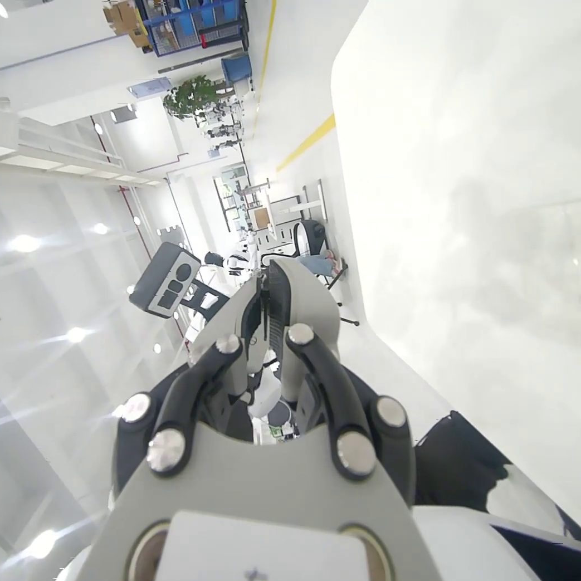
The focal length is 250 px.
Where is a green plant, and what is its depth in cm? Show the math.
Pixel: (194, 94)
Edge pixels: (167, 111), (213, 84)
Size in pixels = √((213 - 167)² + (111 - 84)²) = 53 px
Actual size ≈ 104.0 cm
Depth = focal length · actual size / size in pixels = 250 · 104.0 / 53 = 490.6 cm
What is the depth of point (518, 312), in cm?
24.6
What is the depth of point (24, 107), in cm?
394.5
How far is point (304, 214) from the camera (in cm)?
345.9
